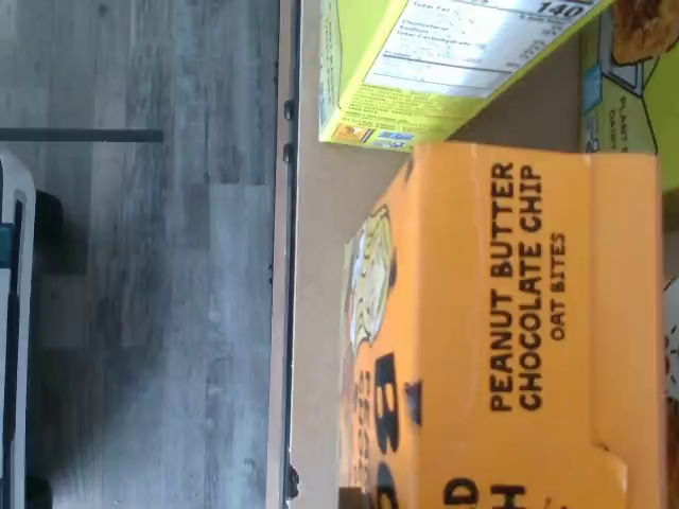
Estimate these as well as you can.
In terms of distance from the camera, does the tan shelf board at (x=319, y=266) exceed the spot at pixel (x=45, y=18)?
Nope.

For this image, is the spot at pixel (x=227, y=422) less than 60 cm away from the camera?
Nope.

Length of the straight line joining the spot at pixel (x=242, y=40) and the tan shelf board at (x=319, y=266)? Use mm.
Roughly 846 mm.

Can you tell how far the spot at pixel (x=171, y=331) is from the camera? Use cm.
Roughly 95.4 cm.

